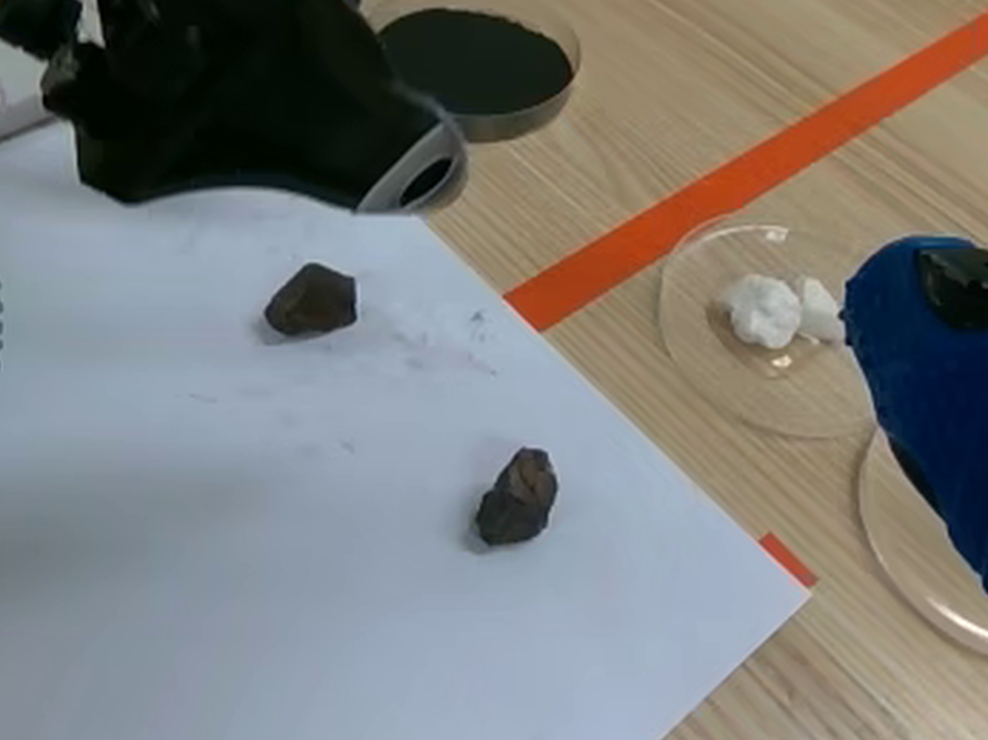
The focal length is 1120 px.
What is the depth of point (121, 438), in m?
0.331
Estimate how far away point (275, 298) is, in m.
0.372
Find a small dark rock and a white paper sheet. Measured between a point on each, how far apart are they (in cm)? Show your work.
Small dark rock: at (518, 510), depth ~ 31.2 cm
White paper sheet: at (201, 670), depth ~ 28.9 cm
Offset in the image plane ~ 9.0 cm
Depth offset = 31.2 - 28.9 = 2.3 cm
Total distance = sqrt(offset in the image plane**2 + depth offset**2) = sqrt(9.0**2 + 2.3**2) = 9.3 cm
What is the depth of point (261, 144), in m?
0.222
